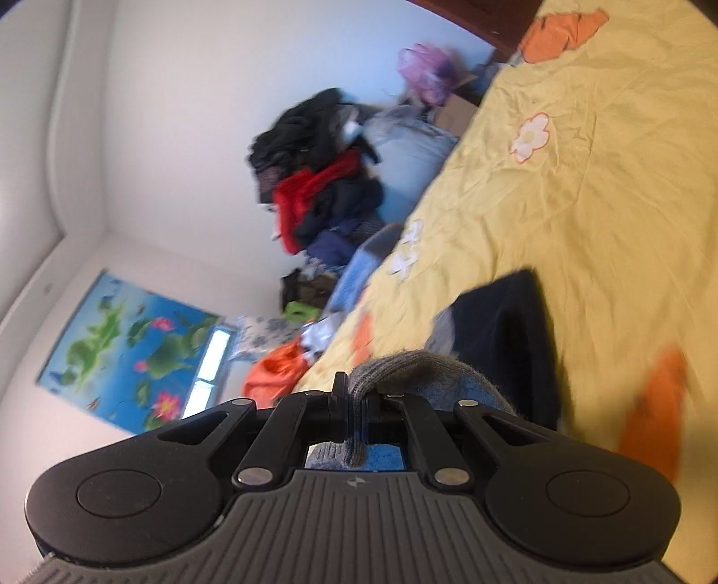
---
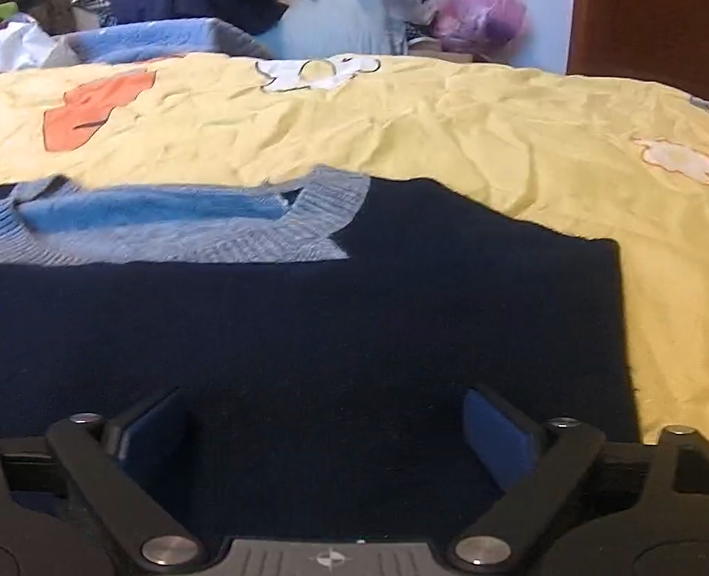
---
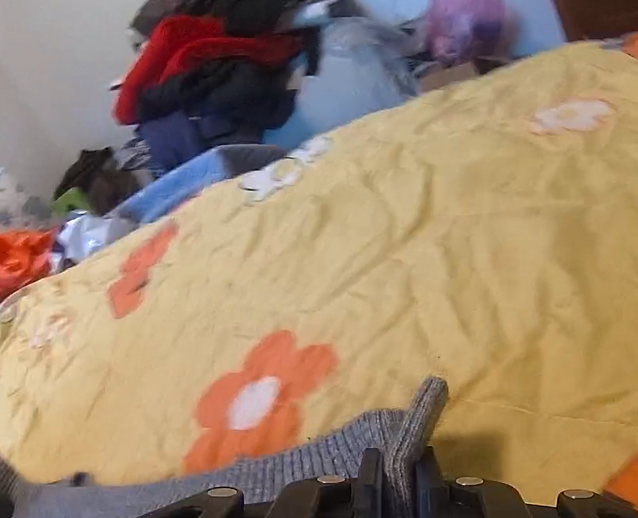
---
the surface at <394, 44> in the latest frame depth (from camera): 5.5 feet
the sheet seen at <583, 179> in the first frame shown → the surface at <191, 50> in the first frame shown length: 7.9 feet
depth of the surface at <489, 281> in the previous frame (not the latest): 0.6 feet
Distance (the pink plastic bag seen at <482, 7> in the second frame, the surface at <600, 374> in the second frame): 5.7 feet
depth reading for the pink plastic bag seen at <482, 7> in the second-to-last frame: 5.1 feet
